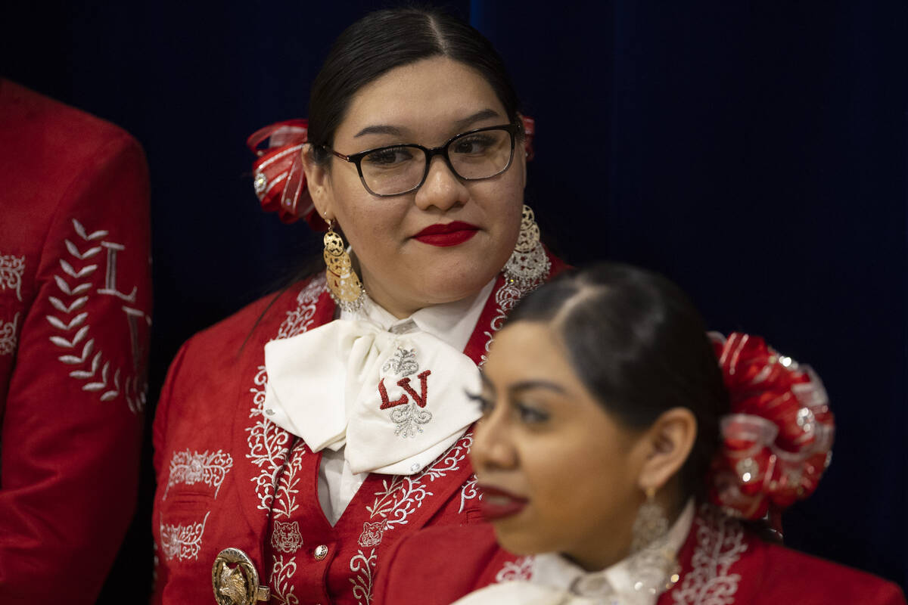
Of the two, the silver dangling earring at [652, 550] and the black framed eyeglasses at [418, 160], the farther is the black framed eyeglasses.
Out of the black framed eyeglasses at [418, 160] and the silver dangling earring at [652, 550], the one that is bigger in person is the black framed eyeglasses.
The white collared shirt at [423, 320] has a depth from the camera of 5 feet.
